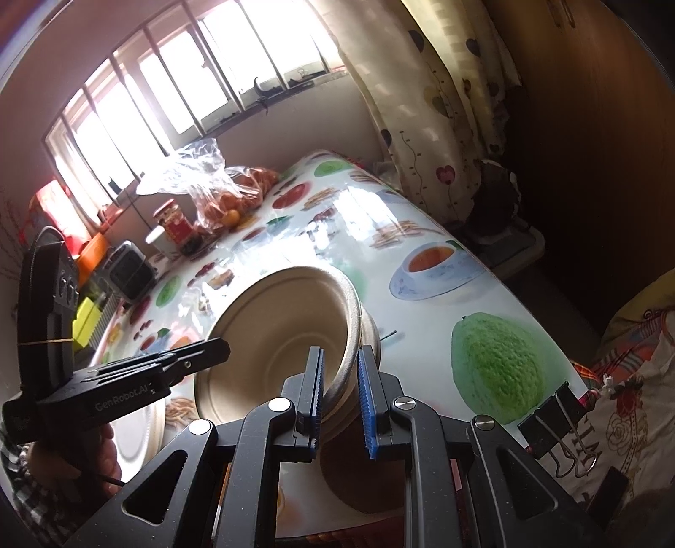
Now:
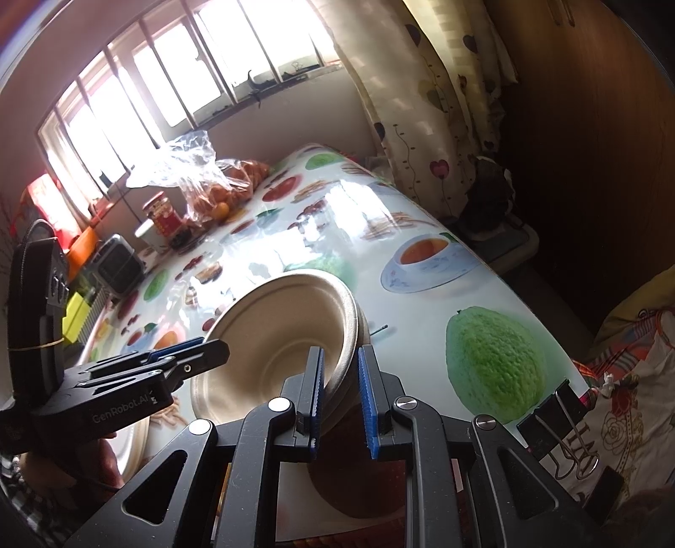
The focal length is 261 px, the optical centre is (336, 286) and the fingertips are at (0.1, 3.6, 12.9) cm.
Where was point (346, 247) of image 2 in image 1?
[356, 255]
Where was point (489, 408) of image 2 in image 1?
[491, 409]
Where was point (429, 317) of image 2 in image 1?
[436, 323]
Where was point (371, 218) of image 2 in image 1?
[380, 226]
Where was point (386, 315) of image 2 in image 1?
[395, 322]
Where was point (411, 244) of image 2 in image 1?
[419, 252]
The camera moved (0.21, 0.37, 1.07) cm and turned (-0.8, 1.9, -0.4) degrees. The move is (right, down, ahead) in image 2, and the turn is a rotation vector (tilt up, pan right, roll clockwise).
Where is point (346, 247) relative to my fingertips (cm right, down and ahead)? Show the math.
Same point in image 1: (356, 255)
Lens distortion: small
With the camera's turn undone = (356, 255) rotated by (0.8, -1.9, 0.4) degrees = (348, 251)
Shift in y = 251 - 247 = 4 px, too small to triangulate
Estimated depth ≈ 28.6 cm
Right of the camera ≈ 1.0 cm
Down from the camera ≈ -4.4 cm
From the fingertips = (right, down, depth) - fingertips = (1.0, -4.4, 28.6) - (0.1, 3.6, 12.9) = (0.9, -8.0, 15.7) cm
Between the fingers? no
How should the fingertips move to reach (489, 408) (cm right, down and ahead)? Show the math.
Same point in image 1: (491, 409)
Lens distortion: too large to triangulate
Estimated depth ≈ 13.1 cm
Right of the camera ≈ 9.6 cm
Down from the camera ≈ 7.7 cm
From the fingertips = (right, down, depth) - fingertips = (9.6, 7.7, 13.1) - (0.1, 3.6, 12.9) = (9.5, 4.1, 0.2) cm
Between the fingers? no
